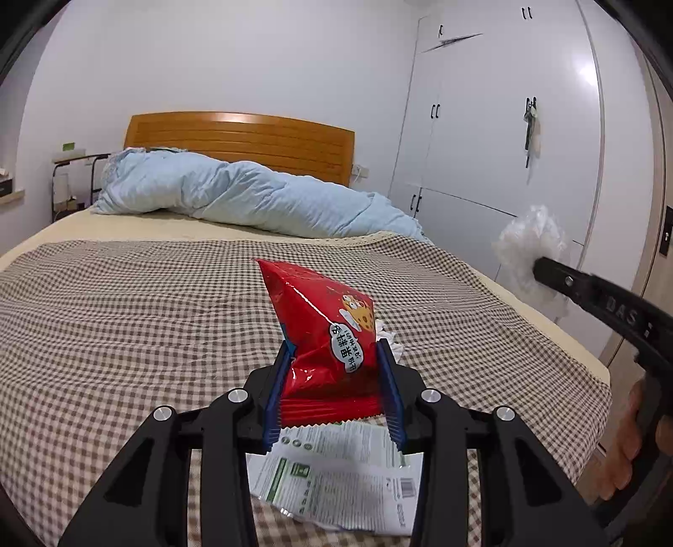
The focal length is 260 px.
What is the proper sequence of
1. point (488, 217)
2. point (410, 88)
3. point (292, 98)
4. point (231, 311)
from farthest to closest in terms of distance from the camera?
1. point (410, 88)
2. point (292, 98)
3. point (488, 217)
4. point (231, 311)

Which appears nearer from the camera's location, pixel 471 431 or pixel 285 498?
pixel 471 431

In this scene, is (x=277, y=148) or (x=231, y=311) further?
(x=277, y=148)

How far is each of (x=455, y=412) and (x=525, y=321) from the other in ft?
2.160

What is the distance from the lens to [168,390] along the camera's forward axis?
0.698ft

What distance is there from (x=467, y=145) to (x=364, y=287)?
1.410 meters

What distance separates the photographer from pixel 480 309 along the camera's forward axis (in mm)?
551

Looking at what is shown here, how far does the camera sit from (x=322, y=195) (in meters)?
0.863

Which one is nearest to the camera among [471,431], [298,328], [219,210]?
[471,431]

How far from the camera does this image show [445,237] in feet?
5.206

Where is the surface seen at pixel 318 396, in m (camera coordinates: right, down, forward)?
(-0.006, 0.046, 0.099)

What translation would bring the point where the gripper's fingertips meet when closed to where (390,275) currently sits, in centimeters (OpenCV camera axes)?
(14.6, -5.3, 51.9)

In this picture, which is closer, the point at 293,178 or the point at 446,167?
the point at 293,178

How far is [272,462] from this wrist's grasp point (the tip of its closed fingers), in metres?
0.132

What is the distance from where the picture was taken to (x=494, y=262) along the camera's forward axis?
121.9 centimetres

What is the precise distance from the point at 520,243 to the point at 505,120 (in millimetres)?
1487

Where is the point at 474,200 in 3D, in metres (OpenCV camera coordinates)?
(0.847, -0.492, 1.325)

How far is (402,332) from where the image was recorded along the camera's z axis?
41.2 cm

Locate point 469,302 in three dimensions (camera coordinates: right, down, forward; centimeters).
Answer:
(33.8, 4.9, 57.8)

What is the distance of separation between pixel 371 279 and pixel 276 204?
412 millimetres

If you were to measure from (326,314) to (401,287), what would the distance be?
1.677 feet

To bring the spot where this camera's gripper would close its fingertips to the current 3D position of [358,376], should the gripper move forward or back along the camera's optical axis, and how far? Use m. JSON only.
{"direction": "back", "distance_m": 0.026}

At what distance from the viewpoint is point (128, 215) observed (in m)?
0.834

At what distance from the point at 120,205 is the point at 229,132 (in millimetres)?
1031

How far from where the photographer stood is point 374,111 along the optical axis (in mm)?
1823

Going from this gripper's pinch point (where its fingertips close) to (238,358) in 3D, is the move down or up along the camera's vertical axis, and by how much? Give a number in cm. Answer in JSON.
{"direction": "down", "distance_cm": 5.6}

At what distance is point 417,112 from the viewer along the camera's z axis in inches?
68.63
